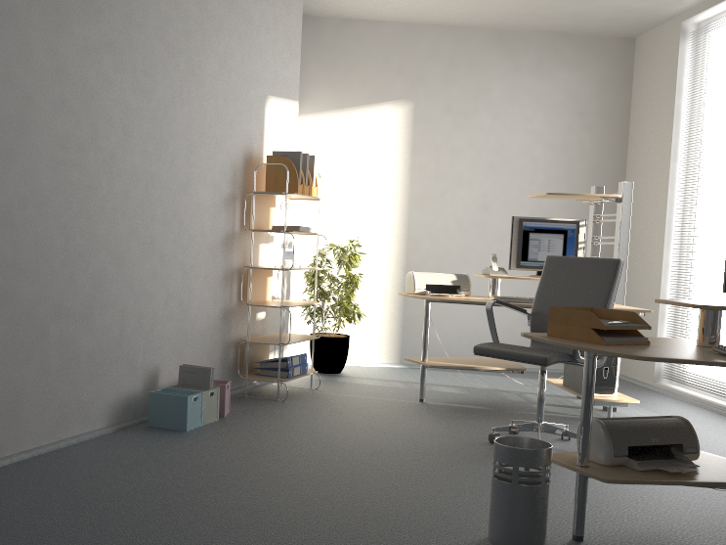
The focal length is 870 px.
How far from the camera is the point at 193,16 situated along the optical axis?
17.0 feet

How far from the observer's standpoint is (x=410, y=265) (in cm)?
770

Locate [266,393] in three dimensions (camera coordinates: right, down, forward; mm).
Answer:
(-672, 842, 5962)

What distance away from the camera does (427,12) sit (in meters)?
7.27

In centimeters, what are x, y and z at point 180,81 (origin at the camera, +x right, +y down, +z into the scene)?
(-107, -111, 506)

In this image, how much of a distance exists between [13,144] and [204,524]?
189 centimetres

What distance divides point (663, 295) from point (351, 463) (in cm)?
397

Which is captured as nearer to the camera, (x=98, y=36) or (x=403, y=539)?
(x=403, y=539)

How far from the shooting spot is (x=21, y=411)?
12.7 ft

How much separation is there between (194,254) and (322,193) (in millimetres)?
2413

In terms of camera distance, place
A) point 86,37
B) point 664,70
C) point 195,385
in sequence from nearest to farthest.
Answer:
point 86,37
point 195,385
point 664,70

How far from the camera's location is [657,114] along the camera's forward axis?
7417 millimetres

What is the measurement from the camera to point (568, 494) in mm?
3845

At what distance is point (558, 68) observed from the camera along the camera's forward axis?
781 centimetres

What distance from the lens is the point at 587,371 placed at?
3194 millimetres

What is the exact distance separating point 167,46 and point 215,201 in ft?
3.42

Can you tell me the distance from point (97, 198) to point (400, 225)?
371 centimetres

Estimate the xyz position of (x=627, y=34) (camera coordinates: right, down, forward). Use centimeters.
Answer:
(230, -206, 779)

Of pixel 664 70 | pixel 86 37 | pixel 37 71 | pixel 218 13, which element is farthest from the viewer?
pixel 664 70

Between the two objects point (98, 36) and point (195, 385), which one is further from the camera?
point (195, 385)

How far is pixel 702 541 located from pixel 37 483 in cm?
264

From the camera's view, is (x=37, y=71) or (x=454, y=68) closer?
(x=37, y=71)

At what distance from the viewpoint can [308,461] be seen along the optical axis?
4.16 metres
